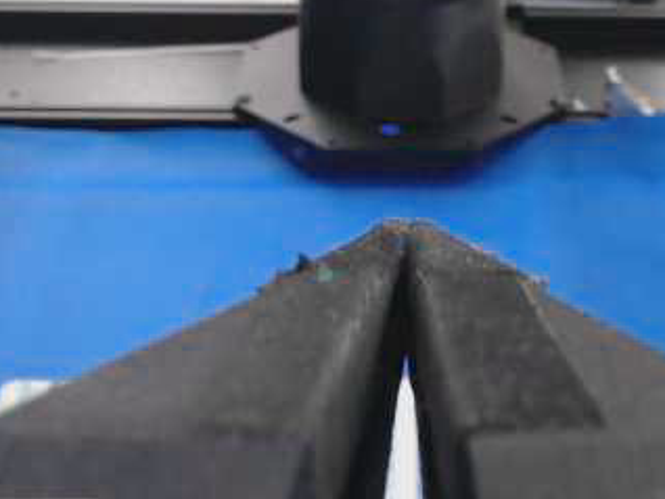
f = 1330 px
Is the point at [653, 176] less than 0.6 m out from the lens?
no
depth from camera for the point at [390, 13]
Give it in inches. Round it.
29 in
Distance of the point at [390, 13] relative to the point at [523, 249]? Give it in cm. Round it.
16 cm
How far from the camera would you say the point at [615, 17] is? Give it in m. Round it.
0.93 m
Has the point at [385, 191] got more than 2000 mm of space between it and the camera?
no
